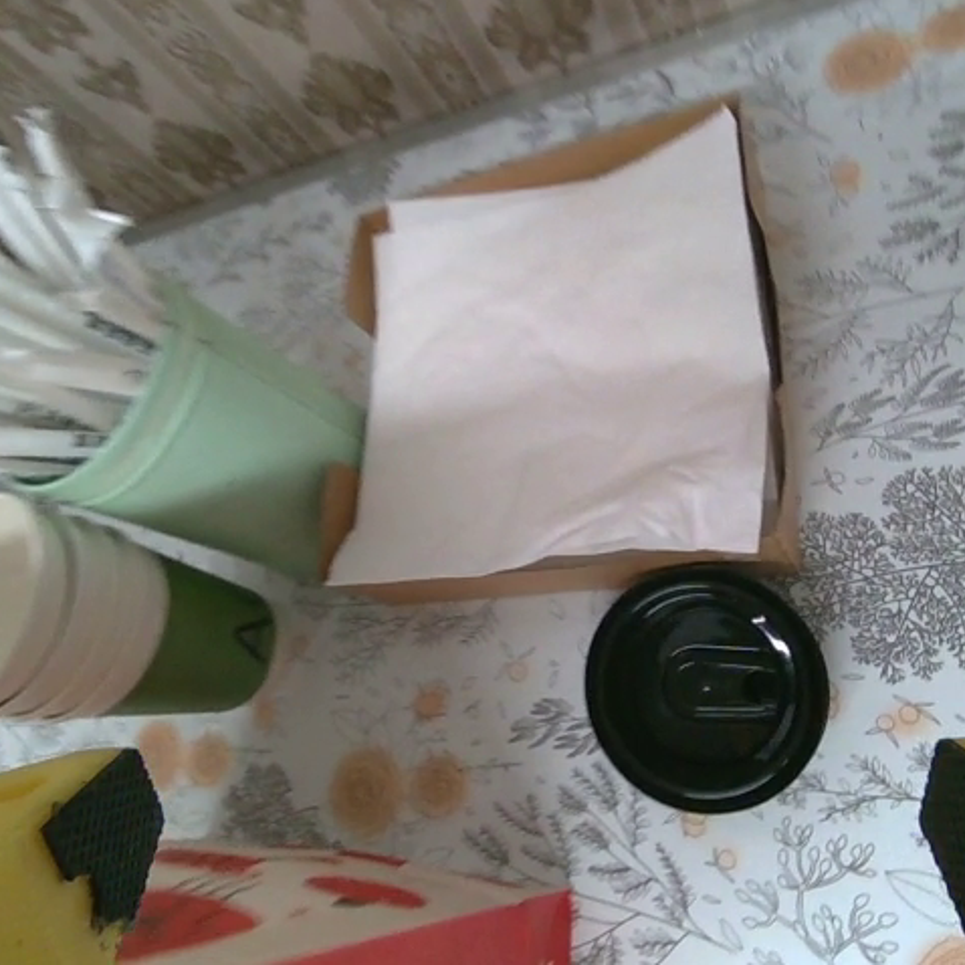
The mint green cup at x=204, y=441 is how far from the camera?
32.8 centimeters
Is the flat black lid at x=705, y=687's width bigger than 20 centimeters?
No
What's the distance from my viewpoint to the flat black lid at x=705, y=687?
30.8 centimeters
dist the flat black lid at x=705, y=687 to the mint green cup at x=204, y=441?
22.7 centimeters
